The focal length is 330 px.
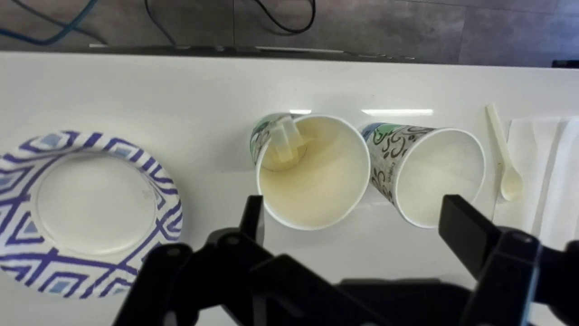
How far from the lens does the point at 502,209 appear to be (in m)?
0.461

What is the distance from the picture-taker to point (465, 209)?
0.457 feet

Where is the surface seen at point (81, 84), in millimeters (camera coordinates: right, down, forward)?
(-178, -68, 280)

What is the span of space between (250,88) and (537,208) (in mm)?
447

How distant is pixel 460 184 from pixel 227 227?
0.764 feet

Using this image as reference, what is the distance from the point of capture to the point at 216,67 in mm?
306

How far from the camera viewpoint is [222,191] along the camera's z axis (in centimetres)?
34.1

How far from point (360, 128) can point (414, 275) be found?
0.232 meters

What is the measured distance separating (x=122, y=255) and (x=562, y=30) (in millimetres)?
1884

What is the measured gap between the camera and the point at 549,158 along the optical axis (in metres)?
0.456

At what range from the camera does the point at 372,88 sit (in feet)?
1.164

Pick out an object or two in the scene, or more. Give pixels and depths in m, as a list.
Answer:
- patterned paper plate (168, 217): 0.295 m
- pale spoon (509, 174): 0.436 m

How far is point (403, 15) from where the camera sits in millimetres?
1216

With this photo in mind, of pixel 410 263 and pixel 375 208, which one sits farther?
pixel 410 263

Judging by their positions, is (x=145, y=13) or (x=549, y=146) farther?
(x=145, y=13)

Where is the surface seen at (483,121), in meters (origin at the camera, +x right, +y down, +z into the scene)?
(0.236, -0.055, 0.409)

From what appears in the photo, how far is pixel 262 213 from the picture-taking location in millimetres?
150

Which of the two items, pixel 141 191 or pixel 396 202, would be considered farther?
pixel 141 191
